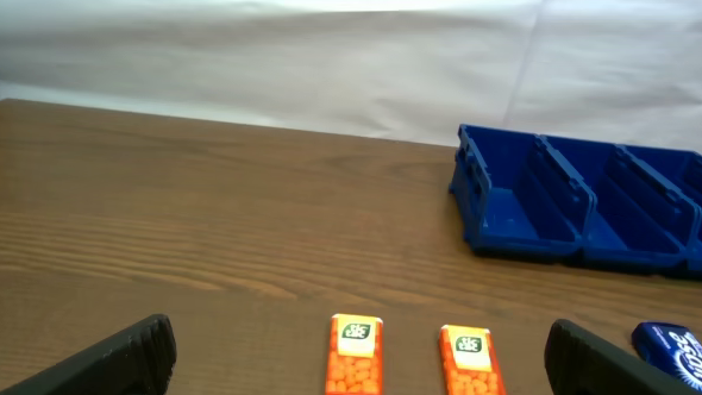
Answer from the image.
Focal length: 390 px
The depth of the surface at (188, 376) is 25.4 cm.
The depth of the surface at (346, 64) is 55.8 cm.
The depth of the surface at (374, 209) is 44.5 cm.
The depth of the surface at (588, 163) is 48.7 cm.
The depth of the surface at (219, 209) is 41.6 cm.
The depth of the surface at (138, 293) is 30.9 cm.
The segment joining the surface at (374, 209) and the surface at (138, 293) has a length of 24.8 cm.
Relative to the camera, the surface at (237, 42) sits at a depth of 55.0 cm.
